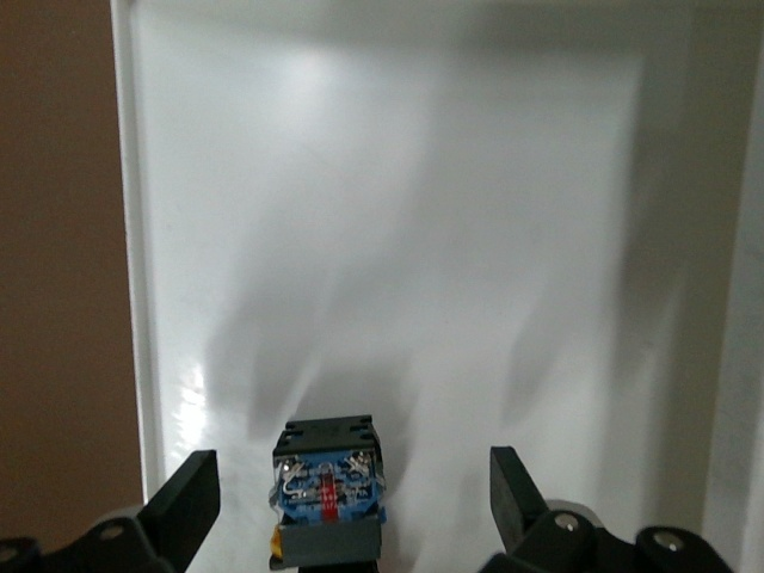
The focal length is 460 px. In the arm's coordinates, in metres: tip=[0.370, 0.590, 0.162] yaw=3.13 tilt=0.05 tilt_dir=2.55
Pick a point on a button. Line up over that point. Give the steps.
Button: pixel (328, 487)
Going straight down, the gripper lands at: (354, 456)
Error right in the picture ≈ -0.008 m
Error up in the picture ≈ -0.001 m
Picture right, in the arm's axes = (cos(yaw), sin(yaw)) = (cos(3.13), sin(3.13)) = (-1.000, 0.012)
Picture up, in the arm's axes = (-sin(yaw), cos(yaw)) = (-0.012, -1.000)
Move = error right × picture right + error up × picture up = -0.008 × (-1.000, 0.012) + (-0.001) × (-0.012, -1.000) = (0.008, 0.001) m
Target = tip + move = (0.370, 0.590) + (0.008, 0.001) = (0.378, 0.591) m
Distance to move = √(0.008² + 0.001²) = 0.008 m
Lined up to begin with (within 0.02 m)? 0.008 < 0.02, so yes
